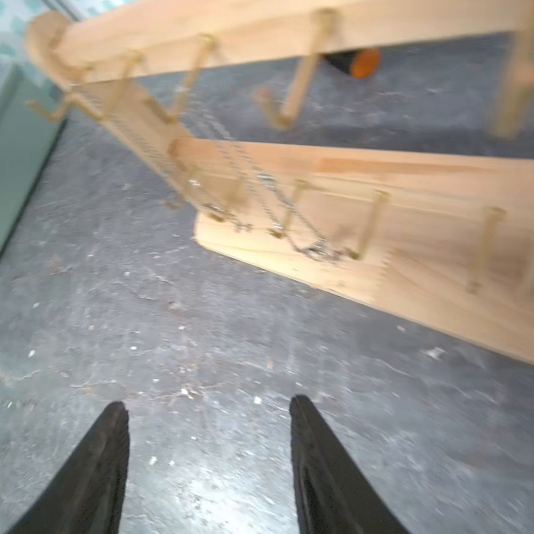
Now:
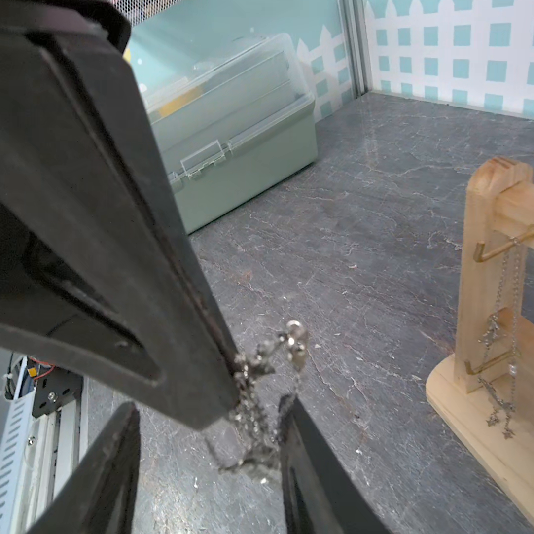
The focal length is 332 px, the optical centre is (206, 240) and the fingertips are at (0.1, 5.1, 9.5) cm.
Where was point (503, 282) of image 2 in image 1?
[149, 121]
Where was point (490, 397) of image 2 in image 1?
[217, 212]
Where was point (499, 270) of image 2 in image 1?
[132, 114]
